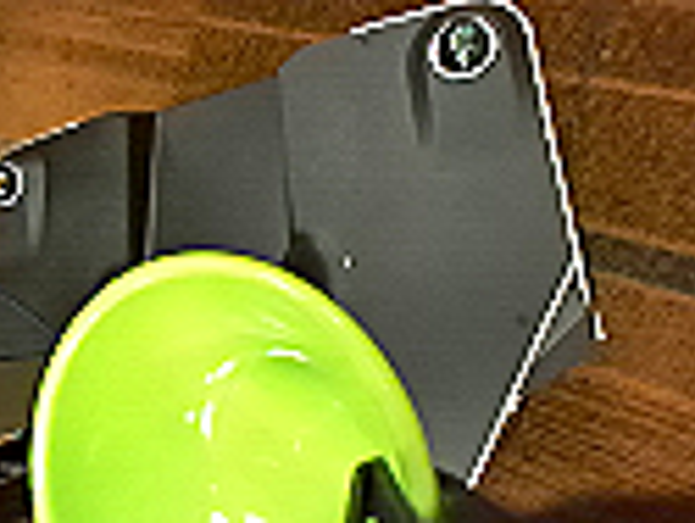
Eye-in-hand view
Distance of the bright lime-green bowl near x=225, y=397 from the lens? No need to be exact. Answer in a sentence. The bright lime-green bowl near x=225, y=397 is at a depth of 16 cm.
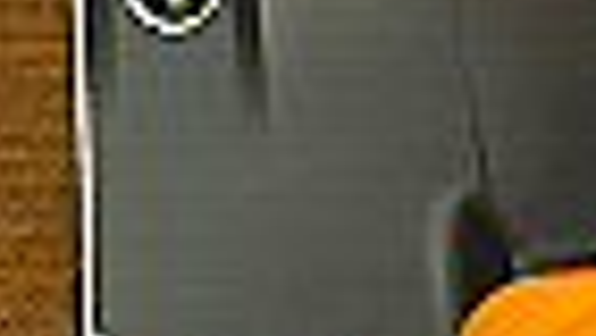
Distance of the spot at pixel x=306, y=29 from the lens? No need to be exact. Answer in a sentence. The spot at pixel x=306, y=29 is at a depth of 46 cm.
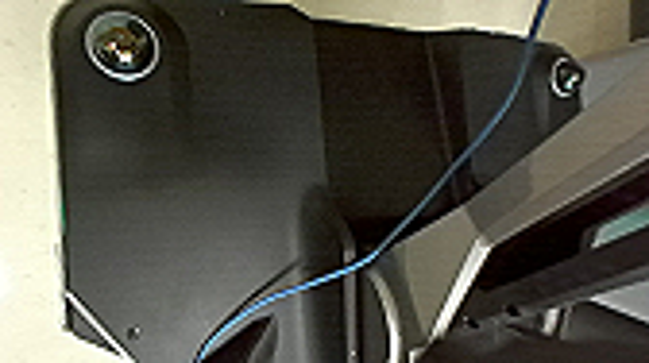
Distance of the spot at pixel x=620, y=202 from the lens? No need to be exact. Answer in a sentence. The spot at pixel x=620, y=202 is at a depth of 17 cm.
